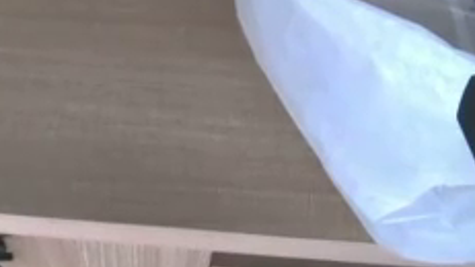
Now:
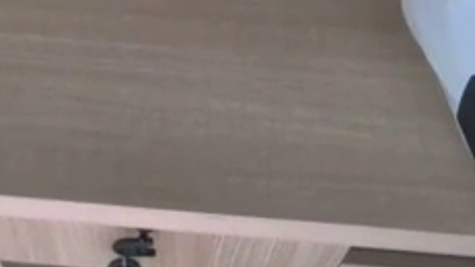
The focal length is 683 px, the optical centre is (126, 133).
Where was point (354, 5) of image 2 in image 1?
[226, 5]
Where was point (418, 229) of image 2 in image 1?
[259, 231]
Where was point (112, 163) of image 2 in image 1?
out of view
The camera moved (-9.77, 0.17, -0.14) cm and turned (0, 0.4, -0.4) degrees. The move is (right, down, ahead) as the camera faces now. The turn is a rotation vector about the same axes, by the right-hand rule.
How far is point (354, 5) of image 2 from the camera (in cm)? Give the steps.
In image 1: (226, 5)
Lens distortion: small
Without the rotation = (226, 5) rotated by (0, -0.4, 0.4) degrees = (222, 6)
Shift in x = 222 − 354 = -132 px
Pixels from centre = 222 − 126 = 96 px
Depth = (focal length × move right − pixels from centre × move ahead) / shift = (683 × (-9.77) − 96 × (-0.14)) / (-132) = (-6672.91 − (-13.44)) / (-132) = -6659.47 / (-132) = 50.5 cm
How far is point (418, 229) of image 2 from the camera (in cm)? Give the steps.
In image 1: (259, 231)
Lens distortion: small
Without the rotation = (259, 231) rotated by (0, -0.4, 0.4) degrees = (253, 232)
Shift in x = 253 − 418 = -165 px
Pixels from centre = 253 − 126 = 127 px
Depth = (focal length × move right − pixels from centre × move ahead) / shift = (683 × (-9.77) − 127 × (-0.14)) / (-165) = (-6672.91 − (-17.78)) / (-165) = -6655.13 / (-165) = 40.3 cm
